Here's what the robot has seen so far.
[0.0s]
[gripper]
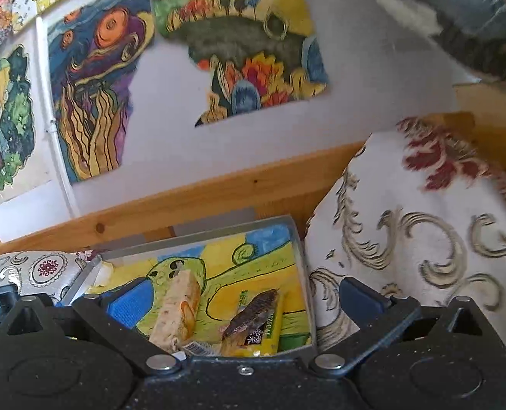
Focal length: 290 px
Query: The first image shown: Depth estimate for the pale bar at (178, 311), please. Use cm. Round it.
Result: 28 cm.
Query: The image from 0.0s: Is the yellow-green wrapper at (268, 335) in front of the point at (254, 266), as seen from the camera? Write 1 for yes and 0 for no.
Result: 1
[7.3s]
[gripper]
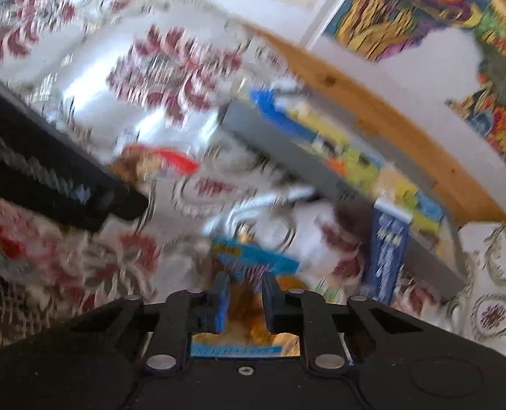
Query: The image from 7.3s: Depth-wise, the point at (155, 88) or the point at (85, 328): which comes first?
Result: The point at (85, 328).
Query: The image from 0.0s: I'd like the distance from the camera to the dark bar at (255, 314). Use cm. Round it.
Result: 27 cm.
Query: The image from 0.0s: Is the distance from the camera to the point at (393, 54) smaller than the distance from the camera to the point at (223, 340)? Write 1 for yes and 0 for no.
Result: 0
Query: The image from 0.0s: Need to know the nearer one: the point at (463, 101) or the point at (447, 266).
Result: The point at (447, 266).
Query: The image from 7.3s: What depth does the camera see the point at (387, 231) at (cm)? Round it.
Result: 25 cm.
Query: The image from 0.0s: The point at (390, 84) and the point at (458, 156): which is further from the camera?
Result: The point at (390, 84).
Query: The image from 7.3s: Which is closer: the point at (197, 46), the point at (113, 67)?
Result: The point at (113, 67).
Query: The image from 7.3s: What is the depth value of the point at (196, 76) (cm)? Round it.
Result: 34 cm.
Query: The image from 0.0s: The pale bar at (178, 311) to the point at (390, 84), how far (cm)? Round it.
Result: 50 cm.
